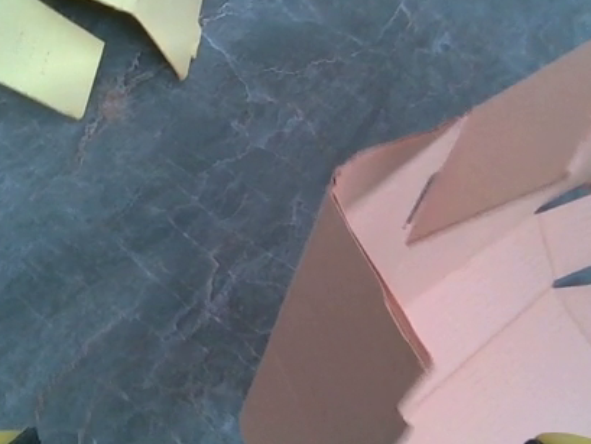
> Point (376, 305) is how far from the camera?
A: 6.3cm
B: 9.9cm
B
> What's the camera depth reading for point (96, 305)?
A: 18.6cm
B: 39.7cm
A
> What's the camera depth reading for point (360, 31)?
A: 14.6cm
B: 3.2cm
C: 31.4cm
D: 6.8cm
C
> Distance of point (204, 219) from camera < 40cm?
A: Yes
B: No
A
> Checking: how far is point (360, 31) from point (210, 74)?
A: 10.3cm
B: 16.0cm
A
